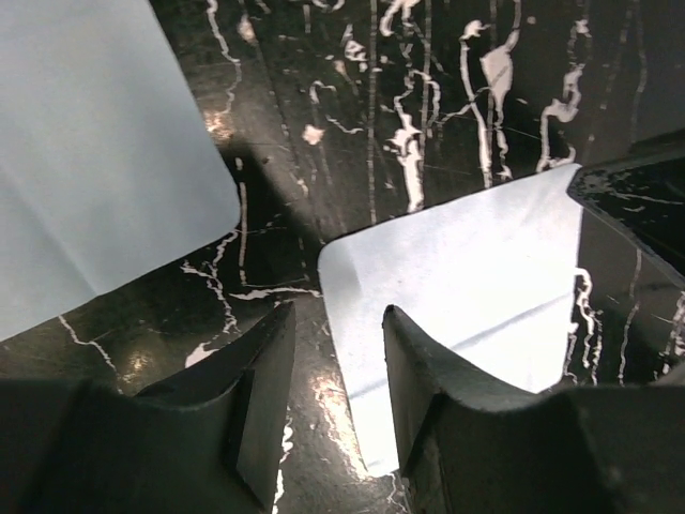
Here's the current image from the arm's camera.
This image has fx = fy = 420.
How far away does the spot at pixel <225, 27> sit from the point where this was shot? Round it. Spell it out.
Twelve centimetres
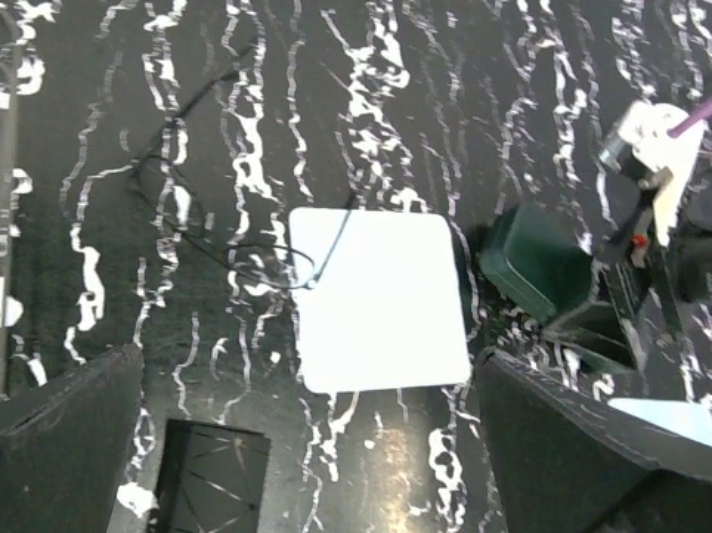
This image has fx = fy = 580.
How far away does the spot at pixel <560, 30> sit from the point where this was shot? Round it. Spell it out.
Sixty-two centimetres
